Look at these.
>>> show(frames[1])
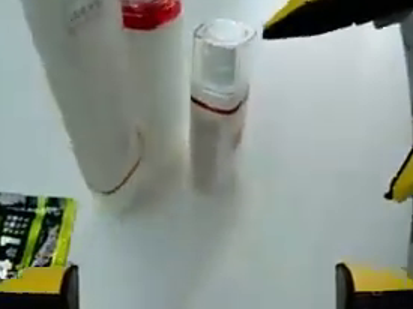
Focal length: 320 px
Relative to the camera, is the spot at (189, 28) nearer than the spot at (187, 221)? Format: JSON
{"result": false}

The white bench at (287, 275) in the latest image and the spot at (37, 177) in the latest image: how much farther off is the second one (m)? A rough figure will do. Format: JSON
{"result_m": 0.04}

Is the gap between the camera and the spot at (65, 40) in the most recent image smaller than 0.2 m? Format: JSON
{"result": true}

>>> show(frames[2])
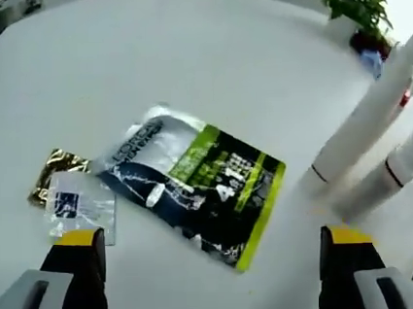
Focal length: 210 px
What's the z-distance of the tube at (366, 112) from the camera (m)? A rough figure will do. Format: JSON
{"result_m": 0.11}

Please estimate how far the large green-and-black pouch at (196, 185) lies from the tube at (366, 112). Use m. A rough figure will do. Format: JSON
{"result_m": 0.15}

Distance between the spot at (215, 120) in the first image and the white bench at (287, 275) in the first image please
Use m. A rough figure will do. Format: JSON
{"result_m": 0.11}

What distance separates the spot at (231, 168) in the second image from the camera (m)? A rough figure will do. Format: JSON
{"result_m": 0.20}

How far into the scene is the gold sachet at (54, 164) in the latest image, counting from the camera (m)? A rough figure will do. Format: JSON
{"result_m": 0.16}

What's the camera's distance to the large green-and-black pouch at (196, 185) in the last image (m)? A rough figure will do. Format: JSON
{"result_m": 0.18}

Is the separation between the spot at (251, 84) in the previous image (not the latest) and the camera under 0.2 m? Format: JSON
{"result": false}

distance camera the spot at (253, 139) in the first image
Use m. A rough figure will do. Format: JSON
{"result_m": 0.27}

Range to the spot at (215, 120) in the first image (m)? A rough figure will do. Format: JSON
{"result_m": 0.17}

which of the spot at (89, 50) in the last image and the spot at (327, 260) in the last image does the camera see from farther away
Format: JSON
{"result": "spot at (89, 50) in the last image"}

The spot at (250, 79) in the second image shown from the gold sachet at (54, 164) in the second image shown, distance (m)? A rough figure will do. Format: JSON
{"result_m": 0.29}

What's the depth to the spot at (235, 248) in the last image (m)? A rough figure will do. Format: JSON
{"result_m": 0.15}

